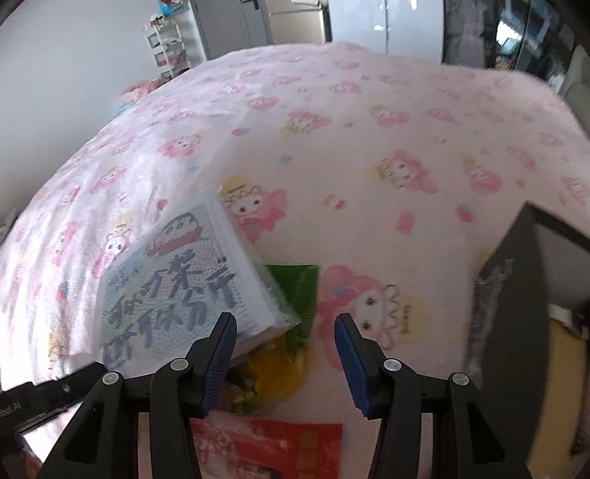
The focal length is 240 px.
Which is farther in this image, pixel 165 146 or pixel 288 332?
pixel 165 146

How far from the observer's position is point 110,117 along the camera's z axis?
1.46m

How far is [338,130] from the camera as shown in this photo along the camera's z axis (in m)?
0.36

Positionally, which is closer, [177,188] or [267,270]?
[267,270]

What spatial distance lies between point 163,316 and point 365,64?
2.592 ft

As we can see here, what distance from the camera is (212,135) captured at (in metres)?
0.39

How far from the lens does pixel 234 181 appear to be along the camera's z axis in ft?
0.99

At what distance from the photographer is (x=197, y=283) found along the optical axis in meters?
0.16

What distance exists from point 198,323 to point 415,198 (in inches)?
10.21

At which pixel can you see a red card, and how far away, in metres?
(272, 458), 0.122 metres

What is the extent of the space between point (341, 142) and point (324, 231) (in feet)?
0.56

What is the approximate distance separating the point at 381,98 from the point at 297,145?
0.26 meters

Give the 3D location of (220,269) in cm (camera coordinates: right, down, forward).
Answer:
(-5.1, 2.0, 16.0)

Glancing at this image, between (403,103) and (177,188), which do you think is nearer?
(177,188)

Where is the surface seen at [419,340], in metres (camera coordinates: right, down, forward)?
(0.103, 0.081, 0.169)

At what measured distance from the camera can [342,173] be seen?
0.972ft

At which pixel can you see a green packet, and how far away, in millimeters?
[303,289], 147 millimeters

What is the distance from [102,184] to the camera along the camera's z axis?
1.148 ft

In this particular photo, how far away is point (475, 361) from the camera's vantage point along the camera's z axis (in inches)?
5.44
